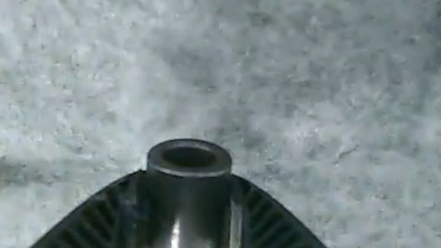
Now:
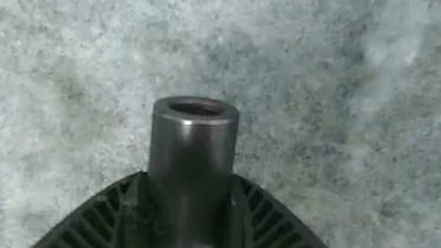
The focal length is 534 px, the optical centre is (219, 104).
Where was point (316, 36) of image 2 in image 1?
[405, 13]
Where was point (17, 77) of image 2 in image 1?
[112, 47]
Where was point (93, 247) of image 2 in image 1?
on the gripper
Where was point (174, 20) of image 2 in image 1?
out of view
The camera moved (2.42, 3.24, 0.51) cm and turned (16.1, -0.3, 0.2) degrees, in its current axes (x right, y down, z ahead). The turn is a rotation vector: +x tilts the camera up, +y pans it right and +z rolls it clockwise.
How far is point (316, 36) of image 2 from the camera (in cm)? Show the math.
In image 1: (405, 13)
Lens distortion: small
Without the rotation = (405, 13) rotated by (-16.1, 0.3, -0.2) degrees = (407, 163)
Shift in y = 163 - 36 = 127 px
Pixels from centre = 163 - 104 = 59 px
Depth = (focal length × move down - pixels from centre × move ahead) / shift = (534 × 3.24 - 59 × 0.51) / 127 = (1730.16 - 30.09) / 127 = 1700.07 / 127 = 13.4 cm
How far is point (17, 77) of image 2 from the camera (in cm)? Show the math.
In image 1: (112, 47)
Lens distortion: small
Without the rotation = (112, 47) rotated by (-16.1, 0.3, -0.2) degrees = (114, 199)
Shift in y = 199 - 77 = 122 px
Pixels from centre = 199 - 104 = 95 px
Depth = (focal length × move down - pixels from centre × move ahead) / shift = (534 × 3.24 - 95 × 0.51) / 122 = (1730.16 - 48.45) / 122 = 1681.71 / 122 = 13.8 cm
